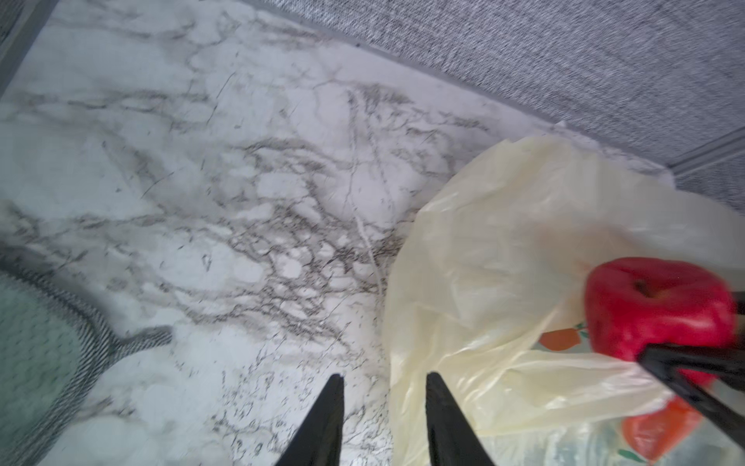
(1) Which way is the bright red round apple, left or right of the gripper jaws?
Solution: right
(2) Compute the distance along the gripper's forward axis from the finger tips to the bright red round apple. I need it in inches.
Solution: 2.9
